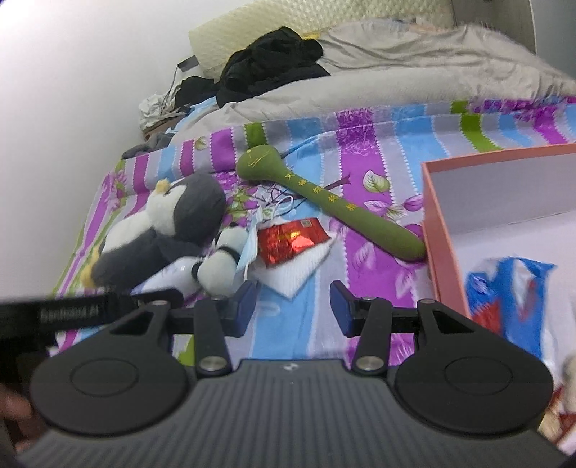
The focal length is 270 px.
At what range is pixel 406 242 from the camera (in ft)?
0.983

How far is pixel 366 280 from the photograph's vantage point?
30.8 cm

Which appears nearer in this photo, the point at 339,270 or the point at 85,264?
the point at 339,270

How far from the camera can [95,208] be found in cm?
75.2

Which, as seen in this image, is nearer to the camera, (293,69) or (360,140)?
(360,140)

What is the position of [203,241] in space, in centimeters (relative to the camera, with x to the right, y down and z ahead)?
(-15.6, 3.4, 44.6)

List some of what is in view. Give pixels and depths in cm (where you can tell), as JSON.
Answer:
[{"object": "red foil packet", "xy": [291, 241], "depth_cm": 36.7}, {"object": "blue snack packet", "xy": [511, 288], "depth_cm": 17.7}, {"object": "pink box", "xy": [439, 230]}, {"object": "small plush panda", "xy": [219, 266], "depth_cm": 33.7}, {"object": "white cloth", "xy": [298, 273], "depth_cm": 33.8}, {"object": "green spoon-shaped massage stick", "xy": [324, 198], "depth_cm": 40.4}]

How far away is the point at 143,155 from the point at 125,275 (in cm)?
50.3

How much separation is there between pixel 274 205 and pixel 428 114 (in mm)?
366

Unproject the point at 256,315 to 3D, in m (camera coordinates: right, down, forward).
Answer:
(-0.047, 0.118, 0.318)

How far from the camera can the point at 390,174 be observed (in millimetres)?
417

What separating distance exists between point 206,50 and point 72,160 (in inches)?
45.88

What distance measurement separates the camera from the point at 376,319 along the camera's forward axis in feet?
0.257

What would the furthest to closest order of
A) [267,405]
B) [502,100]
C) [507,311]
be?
[502,100], [507,311], [267,405]

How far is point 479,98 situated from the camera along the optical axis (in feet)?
1.410

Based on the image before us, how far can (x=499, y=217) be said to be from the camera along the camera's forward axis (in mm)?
267

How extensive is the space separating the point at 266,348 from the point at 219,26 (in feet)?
6.332

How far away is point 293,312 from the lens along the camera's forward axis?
0.998ft
